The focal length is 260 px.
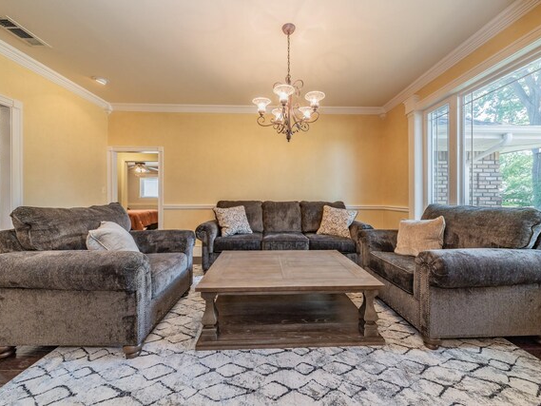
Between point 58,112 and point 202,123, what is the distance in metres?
1.95

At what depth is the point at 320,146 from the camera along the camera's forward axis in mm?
4596

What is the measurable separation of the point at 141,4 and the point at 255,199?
304 cm

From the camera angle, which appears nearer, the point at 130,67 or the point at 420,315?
the point at 420,315

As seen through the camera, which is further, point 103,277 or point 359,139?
point 359,139

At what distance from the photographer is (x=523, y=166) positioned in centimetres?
224

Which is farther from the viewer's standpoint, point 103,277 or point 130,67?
point 130,67

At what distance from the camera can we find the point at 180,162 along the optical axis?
451cm

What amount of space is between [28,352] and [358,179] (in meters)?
4.57

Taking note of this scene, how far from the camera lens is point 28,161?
3022mm

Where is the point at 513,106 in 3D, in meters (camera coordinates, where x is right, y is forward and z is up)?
(2.22, 2.35, 0.89)

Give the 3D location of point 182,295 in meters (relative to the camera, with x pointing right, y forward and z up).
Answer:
(-0.88, 2.58, -0.92)

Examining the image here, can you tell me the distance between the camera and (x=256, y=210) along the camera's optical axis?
13.9 feet

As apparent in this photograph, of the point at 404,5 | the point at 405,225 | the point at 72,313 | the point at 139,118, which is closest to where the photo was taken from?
the point at 72,313

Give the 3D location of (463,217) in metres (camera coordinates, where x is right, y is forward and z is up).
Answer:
(1.77, 2.35, -0.13)

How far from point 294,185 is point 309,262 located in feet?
8.23

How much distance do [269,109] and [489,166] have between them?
124 inches

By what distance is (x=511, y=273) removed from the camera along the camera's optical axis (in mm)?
1668

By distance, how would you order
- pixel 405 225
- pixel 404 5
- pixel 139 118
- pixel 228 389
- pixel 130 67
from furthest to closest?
pixel 139 118, pixel 130 67, pixel 405 225, pixel 404 5, pixel 228 389

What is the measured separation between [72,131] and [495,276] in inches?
195

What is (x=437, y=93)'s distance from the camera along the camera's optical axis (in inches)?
123

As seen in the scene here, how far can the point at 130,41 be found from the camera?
8.45 feet

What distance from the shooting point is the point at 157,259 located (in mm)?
2274
